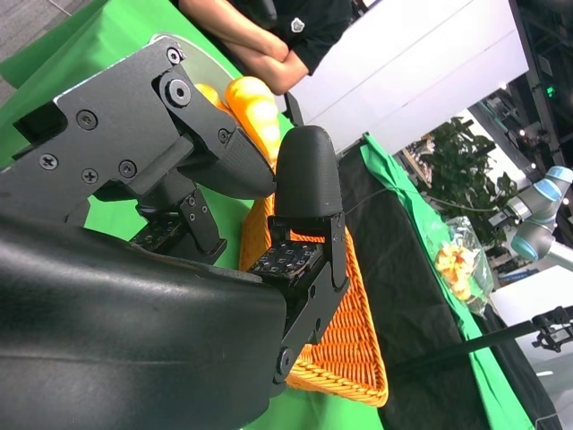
What's the camera depth reading for point (498, 205)?
A) 6.77 meters
B) 3.99 meters
B

Tell me how far into the scene point (522, 22) sits, measured from the camera.
A) 11.33 meters
B) 7.10 meters
C) 2.78 meters
D) 4.44 meters
D

how far away is the person seen at (269, 36) from the camera in this shot
A) 0.30 meters
B) 0.53 meters
C) 0.95 meters
D) 0.17 meters
C

Find the distance between point (294, 51) and the camera.
A) 6.58 meters
B) 1.01 meters
C) 3.52 meters
D) 1.88 meters
B

Point (200, 202) and point (246, 247): which is further from the camera?
A) point (200, 202)
B) point (246, 247)
B

What's the distance to point (476, 146) from the camera position?
A) 2.05 meters
B) 9.24 meters
C) 4.35 meters
C

What's the depth of point (435, 56) in this frame?
A) 2.35 meters
B) 1.27 meters
A

